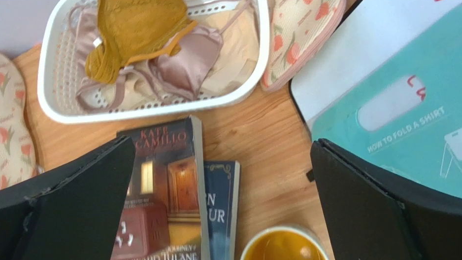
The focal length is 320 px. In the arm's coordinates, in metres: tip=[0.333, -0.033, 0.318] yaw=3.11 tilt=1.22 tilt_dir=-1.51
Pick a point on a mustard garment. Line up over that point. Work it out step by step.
Mustard garment: at (133, 18)
Going straight down, the gripper lands at: (280, 190)
Error right in the image ≈ -0.192 m
Error up in the image ≈ 0.242 m
Image right, in the arm's axes = (cos(yaw), sin(yaw)) = (cos(3.11), sin(3.11)) = (-1.000, 0.032)
Image up, in the arm's axes = (-sin(yaw), cos(yaw)) = (-0.032, -1.000)
Move = error right * image right + error up * image up = -0.192 * (-1.000, 0.032) + 0.242 * (-0.032, -1.000) = (0.184, -0.248) m
New position = tip + move = (0.333, -0.033) + (0.184, -0.248) = (0.517, -0.281) m
Length of the move = sqrt(0.184^2 + (-0.248)^2) = 0.309 m
Lined up already (within 0.02 m)? 0.309 >= 0.02, so no
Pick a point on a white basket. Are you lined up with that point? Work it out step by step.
White basket: at (51, 89)
Going straight down, the gripper lands at: (280, 190)
Error right in the image ≈ -0.334 m
Error up in the image ≈ 0.152 m
Image right, in the arm's axes = (cos(yaw), sin(yaw)) = (cos(3.11), sin(3.11)) = (-1.000, 0.032)
Image up, in the arm's axes = (-sin(yaw), cos(yaw)) = (-0.032, -1.000)
Move = error right * image right + error up * image up = -0.334 * (-1.000, 0.032) + 0.152 * (-0.032, -1.000) = (0.329, -0.163) m
New position = tip + move = (0.333, -0.033) + (0.329, -0.163) = (0.662, -0.196) m
Length of the move = sqrt(0.329^2 + (-0.163)^2) = 0.367 m
Lined up (within 0.02 m)? 0.367 >= 0.02, so no
